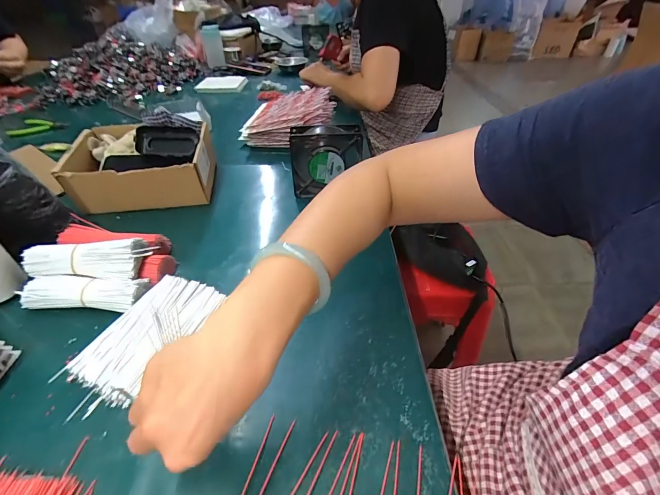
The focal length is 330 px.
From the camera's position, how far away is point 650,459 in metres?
0.174

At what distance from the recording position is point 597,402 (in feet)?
0.644

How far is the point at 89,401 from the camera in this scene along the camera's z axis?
1.070ft

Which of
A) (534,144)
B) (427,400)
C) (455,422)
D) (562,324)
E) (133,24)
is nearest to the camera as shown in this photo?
(534,144)

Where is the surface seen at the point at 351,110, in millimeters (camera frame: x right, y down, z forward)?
(61, -395, 945)

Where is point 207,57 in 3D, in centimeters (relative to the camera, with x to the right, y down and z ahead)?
(-46.2, -71.6, 123.4)

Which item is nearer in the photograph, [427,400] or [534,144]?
[534,144]

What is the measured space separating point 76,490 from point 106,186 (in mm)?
407

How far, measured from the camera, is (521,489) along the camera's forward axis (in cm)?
30.7

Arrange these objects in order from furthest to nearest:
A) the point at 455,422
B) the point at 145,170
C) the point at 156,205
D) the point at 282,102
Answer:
the point at 282,102, the point at 156,205, the point at 145,170, the point at 455,422

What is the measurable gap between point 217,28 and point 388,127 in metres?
0.720

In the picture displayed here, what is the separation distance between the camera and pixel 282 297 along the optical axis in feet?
0.774

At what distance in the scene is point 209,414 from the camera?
205 mm

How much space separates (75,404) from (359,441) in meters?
0.281

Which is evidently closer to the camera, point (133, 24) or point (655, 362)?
point (655, 362)

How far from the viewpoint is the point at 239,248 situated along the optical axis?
0.492 meters

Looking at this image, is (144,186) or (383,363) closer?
(383,363)

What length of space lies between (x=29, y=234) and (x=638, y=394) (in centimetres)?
64.8

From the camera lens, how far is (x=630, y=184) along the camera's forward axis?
0.199m

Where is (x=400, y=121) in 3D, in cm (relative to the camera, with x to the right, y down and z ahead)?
(22.3, -39.9, 103.9)

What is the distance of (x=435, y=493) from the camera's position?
10.56 inches

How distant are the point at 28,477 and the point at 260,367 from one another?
0.794 feet

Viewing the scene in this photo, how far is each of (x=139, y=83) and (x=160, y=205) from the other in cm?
71.5
